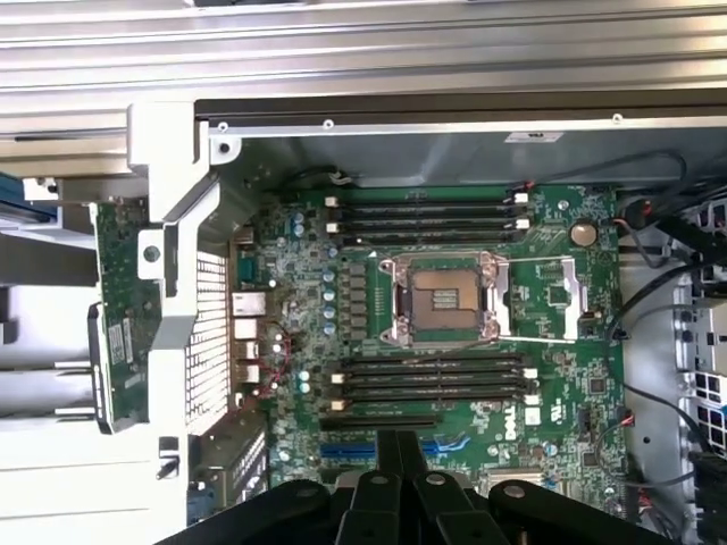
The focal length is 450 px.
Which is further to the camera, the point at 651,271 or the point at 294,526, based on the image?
the point at 651,271

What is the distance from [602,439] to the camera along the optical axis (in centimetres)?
35.3

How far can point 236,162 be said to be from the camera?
0.247m

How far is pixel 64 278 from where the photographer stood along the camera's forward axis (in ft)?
1.008

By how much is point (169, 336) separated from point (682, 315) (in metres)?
0.380

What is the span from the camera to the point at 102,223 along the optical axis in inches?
11.35

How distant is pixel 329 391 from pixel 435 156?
7.75 inches

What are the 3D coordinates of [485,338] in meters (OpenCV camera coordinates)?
(0.098, 0.049, 0.356)

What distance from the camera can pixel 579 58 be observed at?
379mm

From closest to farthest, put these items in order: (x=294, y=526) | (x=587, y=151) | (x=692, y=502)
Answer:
1. (x=294, y=526)
2. (x=587, y=151)
3. (x=692, y=502)

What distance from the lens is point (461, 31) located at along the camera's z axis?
15.10 inches

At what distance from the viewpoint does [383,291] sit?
14.13 inches

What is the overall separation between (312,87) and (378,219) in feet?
0.431

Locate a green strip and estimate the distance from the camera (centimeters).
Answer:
(115, 308), 29.9 centimeters

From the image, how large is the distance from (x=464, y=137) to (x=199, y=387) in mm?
206

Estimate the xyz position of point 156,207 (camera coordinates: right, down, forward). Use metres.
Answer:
(-0.099, -0.034, 0.213)

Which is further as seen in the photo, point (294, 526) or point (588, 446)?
point (588, 446)

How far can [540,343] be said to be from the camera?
357 millimetres
